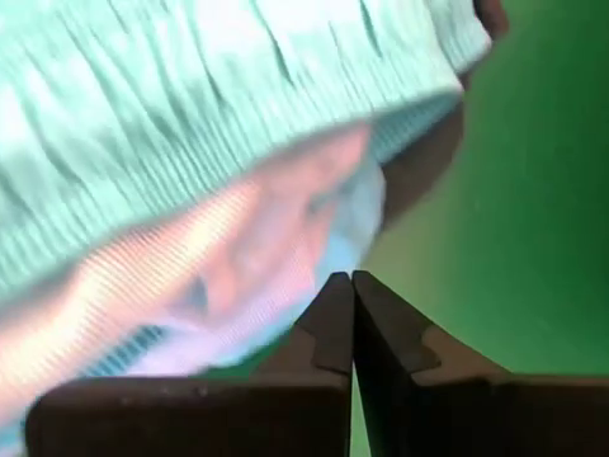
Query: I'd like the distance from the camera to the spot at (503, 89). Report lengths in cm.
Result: Roughly 24.6 cm
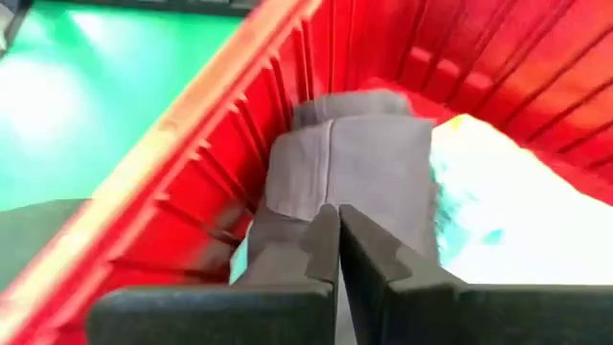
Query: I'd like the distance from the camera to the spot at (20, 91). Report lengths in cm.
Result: Roughly 40.0 cm
